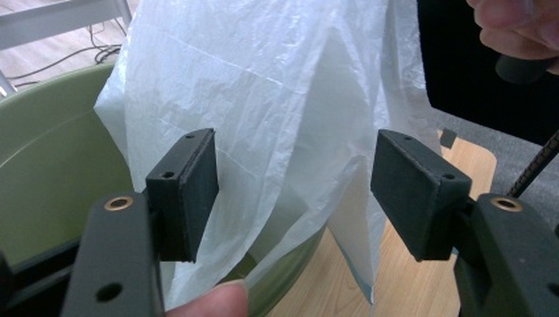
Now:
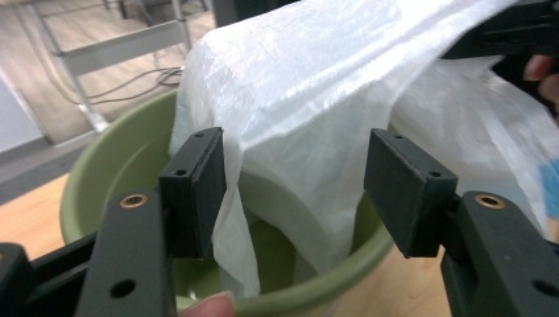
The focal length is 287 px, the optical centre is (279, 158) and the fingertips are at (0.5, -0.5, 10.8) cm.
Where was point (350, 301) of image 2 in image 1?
[290, 298]
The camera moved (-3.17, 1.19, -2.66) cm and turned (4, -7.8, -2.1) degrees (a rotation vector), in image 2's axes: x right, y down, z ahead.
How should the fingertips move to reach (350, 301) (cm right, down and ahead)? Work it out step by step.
In image 1: (290, 298)
Lens distortion: small
Without the rotation = (290, 298) rotated by (-4, 7.8, 2.1) degrees = (325, 327)
Parallax in y = 327 - 301 = 26 px
Pixels from centre = 327 - 158 = 169 px
Depth = (focal length * move down - pixels from centre * move ahead) / parallax = (287 * 1.19 - 169 * (-2.66)) / 26 = (341.53 - (-449.54)) / 26 = 791.07 / 26 = 30.4 cm
Right of the camera = (x - centre x) * depth / focal length = (350 - 279) * 30.4 / 287 = 7.5 cm
Down from the camera = (y - centre y) * depth / focal length = (301 - 158) * 30.4 / 287 = 15.1 cm
Offset = (right, down, depth) - fingertips = (7.5, 15.1, 30.4) - (0.5, -0.5, 10.8) = (7.0, 15.6, 19.6) cm
Between the fingers? no
